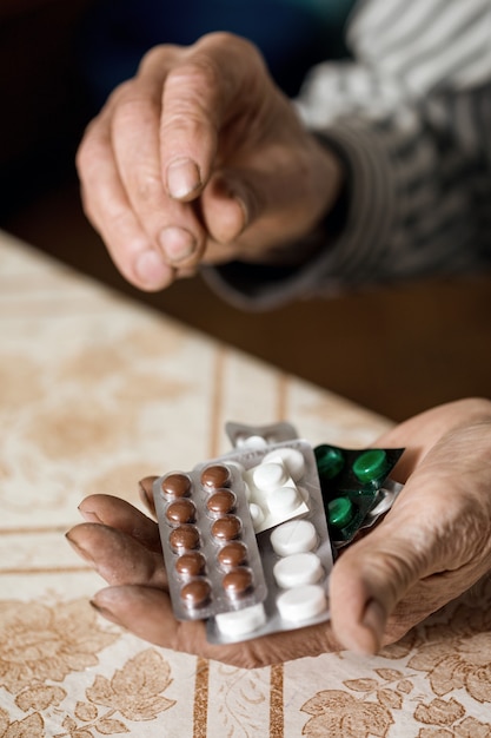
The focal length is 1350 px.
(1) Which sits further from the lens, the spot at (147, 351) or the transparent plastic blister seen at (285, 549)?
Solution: the spot at (147, 351)
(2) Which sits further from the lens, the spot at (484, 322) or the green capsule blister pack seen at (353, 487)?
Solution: the spot at (484, 322)
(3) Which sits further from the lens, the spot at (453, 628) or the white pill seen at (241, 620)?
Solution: the spot at (453, 628)
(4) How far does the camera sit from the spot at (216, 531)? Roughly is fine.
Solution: 50 centimeters
